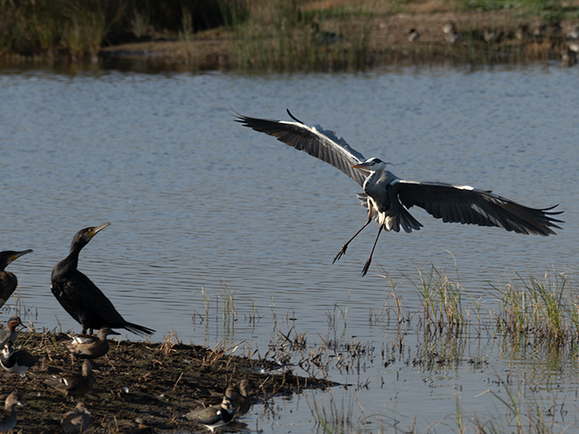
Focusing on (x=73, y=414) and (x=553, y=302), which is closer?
(x=73, y=414)

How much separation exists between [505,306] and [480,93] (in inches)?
1219

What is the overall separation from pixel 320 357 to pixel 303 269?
230 inches

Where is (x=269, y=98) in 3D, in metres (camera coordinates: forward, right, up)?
(45.97, -0.48, 2.81)

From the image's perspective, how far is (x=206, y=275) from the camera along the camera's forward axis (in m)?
20.7

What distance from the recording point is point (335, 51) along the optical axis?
5809 cm

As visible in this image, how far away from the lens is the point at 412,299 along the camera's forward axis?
1905 centimetres

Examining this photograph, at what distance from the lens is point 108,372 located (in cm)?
1334

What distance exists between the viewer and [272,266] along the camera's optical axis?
21.4m

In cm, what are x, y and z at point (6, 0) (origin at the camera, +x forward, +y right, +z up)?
(6304, -916, 703)

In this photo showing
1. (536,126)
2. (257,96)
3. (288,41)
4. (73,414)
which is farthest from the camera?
(288,41)

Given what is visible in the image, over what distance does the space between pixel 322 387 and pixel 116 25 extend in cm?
5327

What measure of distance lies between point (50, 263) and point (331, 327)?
17.2 ft

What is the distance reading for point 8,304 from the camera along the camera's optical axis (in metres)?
18.2

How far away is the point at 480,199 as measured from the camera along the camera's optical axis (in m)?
17.2

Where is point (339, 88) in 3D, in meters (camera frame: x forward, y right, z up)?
(49.87, 1.27, 3.30)

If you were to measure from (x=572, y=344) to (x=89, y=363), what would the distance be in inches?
203

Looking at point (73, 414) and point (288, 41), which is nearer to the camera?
point (73, 414)

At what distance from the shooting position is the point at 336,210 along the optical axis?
2712 centimetres

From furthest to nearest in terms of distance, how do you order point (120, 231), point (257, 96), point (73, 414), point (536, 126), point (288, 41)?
point (288, 41) → point (257, 96) → point (536, 126) → point (120, 231) → point (73, 414)

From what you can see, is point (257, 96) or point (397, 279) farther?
point (257, 96)

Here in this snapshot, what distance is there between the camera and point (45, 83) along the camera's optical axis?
52.3 m

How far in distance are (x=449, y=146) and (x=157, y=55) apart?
99.8 ft
